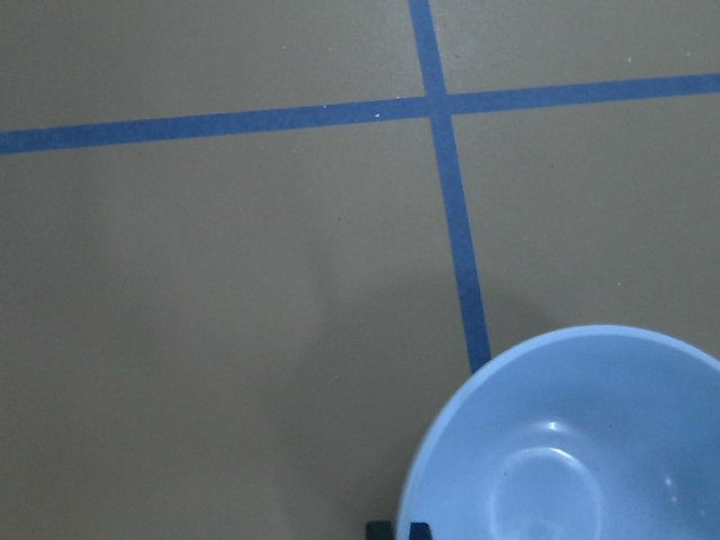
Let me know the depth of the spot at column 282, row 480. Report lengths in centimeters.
22.2 cm

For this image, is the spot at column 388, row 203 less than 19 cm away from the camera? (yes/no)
no

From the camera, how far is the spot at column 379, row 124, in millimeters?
253 mm

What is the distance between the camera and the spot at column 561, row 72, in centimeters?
26.7 cm

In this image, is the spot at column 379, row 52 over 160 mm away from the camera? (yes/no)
yes

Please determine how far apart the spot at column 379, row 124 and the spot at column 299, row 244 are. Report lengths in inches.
2.6 in

